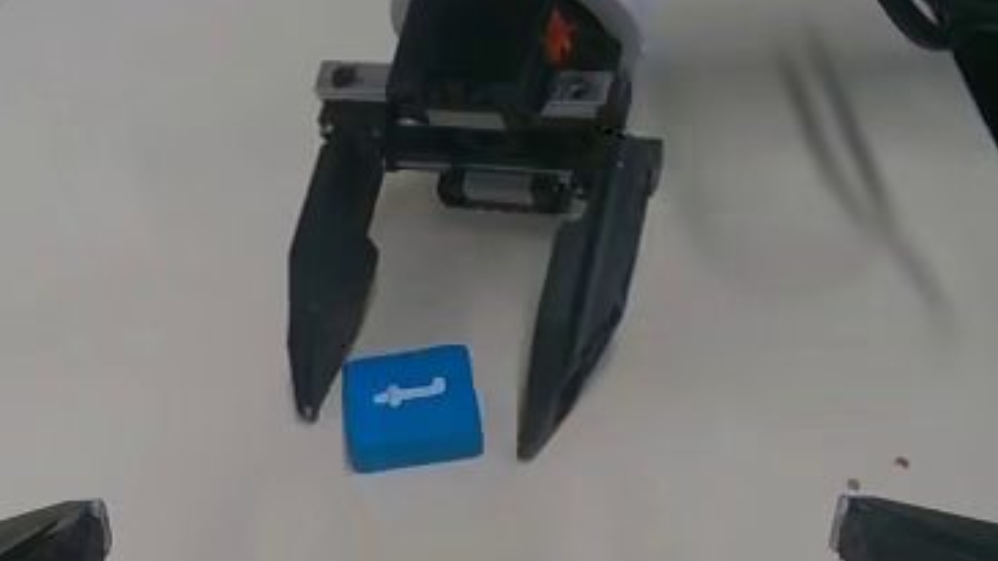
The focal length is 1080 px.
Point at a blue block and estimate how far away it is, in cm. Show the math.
Pixel: (414, 411)
Endpoints: (346, 419), (476, 399)
Size in pixels = √((476 − 346)² + (419 − 399)²) = 132 px
Physical size ≈ 3.1 cm
Depth = focal length × physical size ÷ size in pixels = 1080 × 3.1 ÷ 132 = 25.4 cm
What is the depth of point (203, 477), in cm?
25.8
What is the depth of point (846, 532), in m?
0.103
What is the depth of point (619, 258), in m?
0.254
